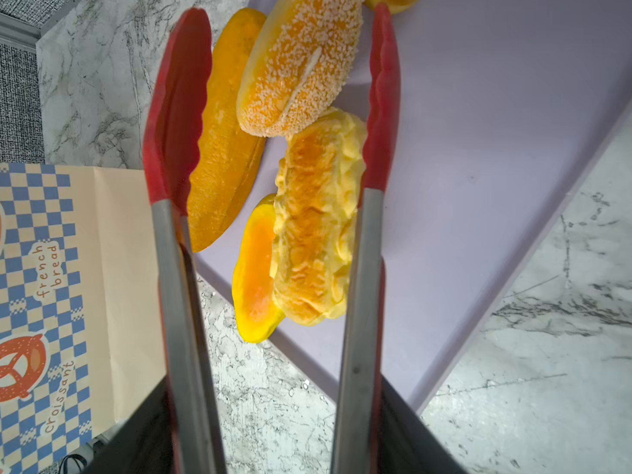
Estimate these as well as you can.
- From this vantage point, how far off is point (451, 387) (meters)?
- 0.226 m
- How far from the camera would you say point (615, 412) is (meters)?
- 0.191 m
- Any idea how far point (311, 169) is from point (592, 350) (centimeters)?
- 18.7 cm
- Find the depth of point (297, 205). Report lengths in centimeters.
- 19.9 cm
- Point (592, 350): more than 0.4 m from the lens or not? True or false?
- false
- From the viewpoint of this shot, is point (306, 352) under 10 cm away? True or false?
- false
